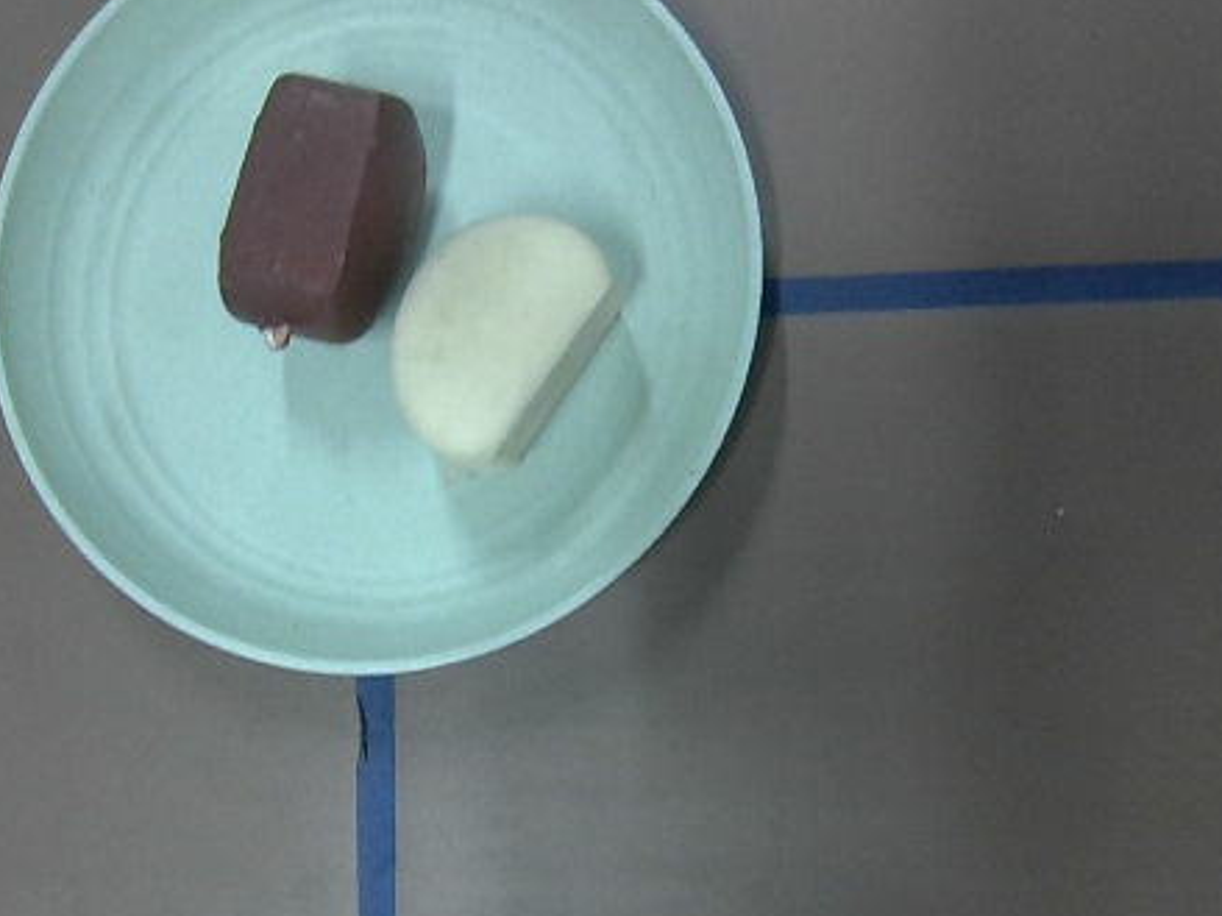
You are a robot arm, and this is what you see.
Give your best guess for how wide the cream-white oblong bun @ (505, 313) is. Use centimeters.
4.5 centimeters
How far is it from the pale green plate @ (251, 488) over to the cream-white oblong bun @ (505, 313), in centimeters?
8.9 centimeters
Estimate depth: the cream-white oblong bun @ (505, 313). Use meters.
0.305 meters
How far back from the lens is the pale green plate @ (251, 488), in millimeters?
344 millimeters
